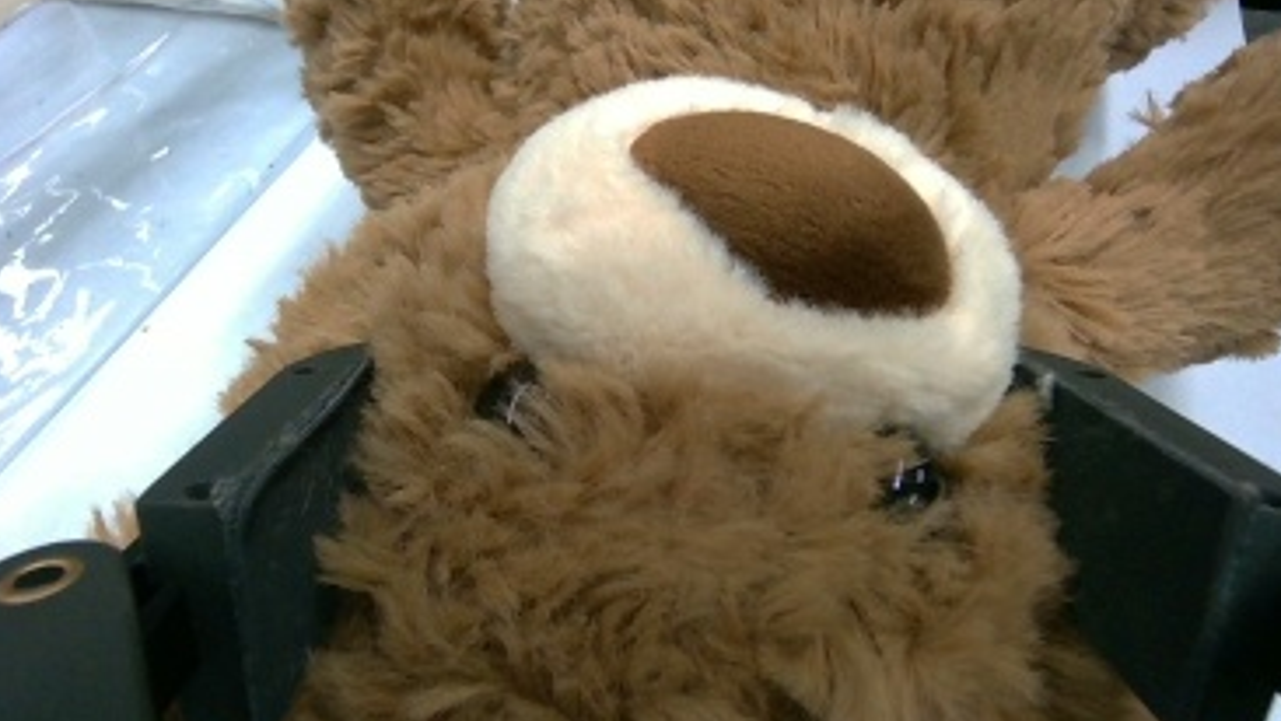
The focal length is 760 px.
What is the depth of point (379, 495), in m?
0.08
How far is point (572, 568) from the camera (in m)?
0.07
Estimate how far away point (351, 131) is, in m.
0.17
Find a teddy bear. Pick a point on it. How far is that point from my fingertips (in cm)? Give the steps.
Where the fingertips would meet: at (680, 386), depth ≈ 11.4 cm
Teddy bear: at (750, 232), depth ≈ 7.6 cm
Ahead = object depth - fingertip depth = 7.6 - 11.4 = -3.8 cm
Right of the fingertips ≈ 0.4 cm
Down from the fingertips ≈ -1.8 cm
Straight-line distance = √(ahead² + right² + down²) = √((-3.8)² + 0.4² + (-1.8)²) = 4.2 cm
